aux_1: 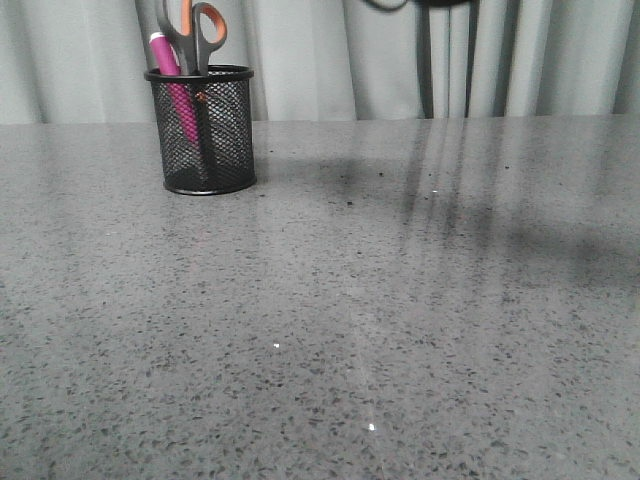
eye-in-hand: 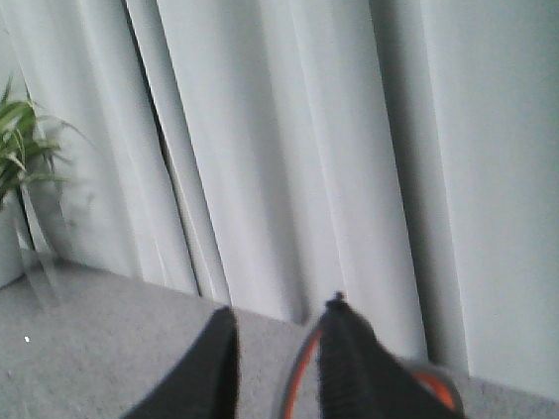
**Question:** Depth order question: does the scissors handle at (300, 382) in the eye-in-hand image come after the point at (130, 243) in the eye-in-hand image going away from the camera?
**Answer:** No.

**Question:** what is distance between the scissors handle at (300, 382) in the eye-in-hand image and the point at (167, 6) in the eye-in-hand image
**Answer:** Approx. 399 mm.

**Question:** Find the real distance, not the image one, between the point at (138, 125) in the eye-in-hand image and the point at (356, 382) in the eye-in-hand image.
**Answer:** Approx. 604 mm.

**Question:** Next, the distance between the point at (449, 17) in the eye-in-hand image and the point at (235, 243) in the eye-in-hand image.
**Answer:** Approx. 342 mm.

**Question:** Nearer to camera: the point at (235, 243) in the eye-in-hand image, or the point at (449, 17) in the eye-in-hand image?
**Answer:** The point at (449, 17) in the eye-in-hand image.

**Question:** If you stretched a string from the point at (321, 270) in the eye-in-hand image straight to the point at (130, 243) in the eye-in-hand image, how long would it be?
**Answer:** Approx. 379 mm.

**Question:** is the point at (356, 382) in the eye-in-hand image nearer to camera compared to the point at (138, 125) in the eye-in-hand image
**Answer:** Yes.

